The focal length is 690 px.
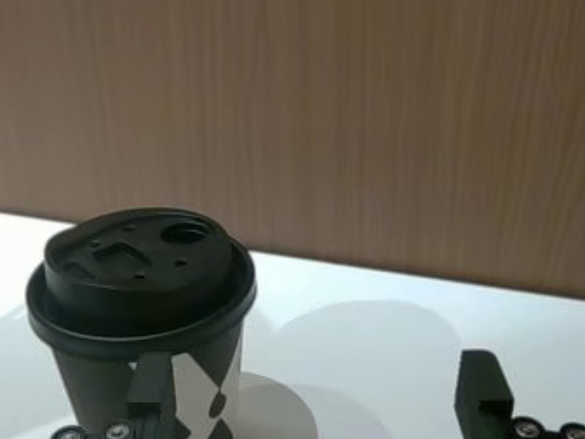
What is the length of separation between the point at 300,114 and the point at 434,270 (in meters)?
0.126

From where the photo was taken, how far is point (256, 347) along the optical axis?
14.15 inches

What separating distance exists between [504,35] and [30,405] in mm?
295

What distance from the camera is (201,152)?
432mm

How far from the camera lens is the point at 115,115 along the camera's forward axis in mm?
437

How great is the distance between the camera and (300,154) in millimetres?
413

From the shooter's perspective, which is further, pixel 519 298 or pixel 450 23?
pixel 519 298

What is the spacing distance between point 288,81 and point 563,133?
15.1 cm

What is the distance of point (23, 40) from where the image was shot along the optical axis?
16.92 inches

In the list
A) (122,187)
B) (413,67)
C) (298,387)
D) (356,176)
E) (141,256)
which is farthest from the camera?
(122,187)

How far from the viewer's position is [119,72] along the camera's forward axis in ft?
1.380

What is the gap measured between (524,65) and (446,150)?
0.061 meters

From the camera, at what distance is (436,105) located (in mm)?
376

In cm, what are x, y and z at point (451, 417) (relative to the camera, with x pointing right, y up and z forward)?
(7.2, -9.0, 31.4)

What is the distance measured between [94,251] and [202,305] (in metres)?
0.048

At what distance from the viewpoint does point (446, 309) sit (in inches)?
15.30

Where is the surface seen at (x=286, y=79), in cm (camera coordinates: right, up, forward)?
(-0.4, 8.0, 39.4)

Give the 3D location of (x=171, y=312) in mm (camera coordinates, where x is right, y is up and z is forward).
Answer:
(-41, -31, 228)

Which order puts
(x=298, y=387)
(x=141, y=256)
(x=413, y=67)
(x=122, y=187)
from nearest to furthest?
(x=141, y=256)
(x=298, y=387)
(x=413, y=67)
(x=122, y=187)

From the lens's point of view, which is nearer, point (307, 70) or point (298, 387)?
point (298, 387)

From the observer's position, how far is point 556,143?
0.366 metres

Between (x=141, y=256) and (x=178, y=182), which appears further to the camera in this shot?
(x=178, y=182)

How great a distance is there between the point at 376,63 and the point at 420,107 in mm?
34
